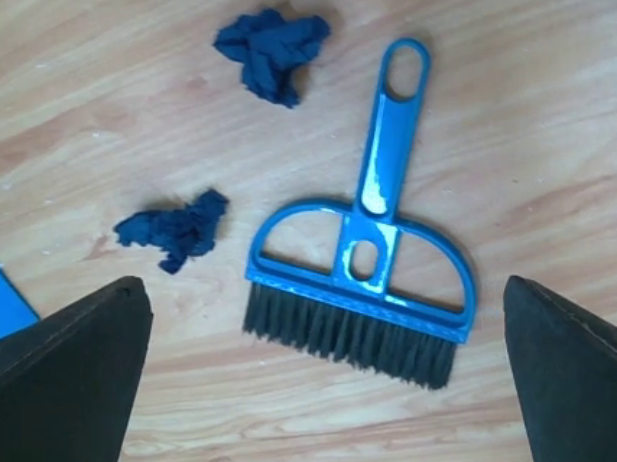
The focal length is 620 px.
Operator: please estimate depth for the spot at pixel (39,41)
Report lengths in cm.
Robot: approximately 29.2cm
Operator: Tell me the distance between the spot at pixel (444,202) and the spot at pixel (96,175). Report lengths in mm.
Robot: approximately 173mm
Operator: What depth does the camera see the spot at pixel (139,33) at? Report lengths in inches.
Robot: approximately 10.8in
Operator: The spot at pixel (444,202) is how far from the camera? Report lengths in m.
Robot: approximately 0.263m
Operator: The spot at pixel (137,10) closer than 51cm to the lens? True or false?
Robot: true
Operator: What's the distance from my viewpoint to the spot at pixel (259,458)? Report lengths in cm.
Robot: approximately 36.0cm
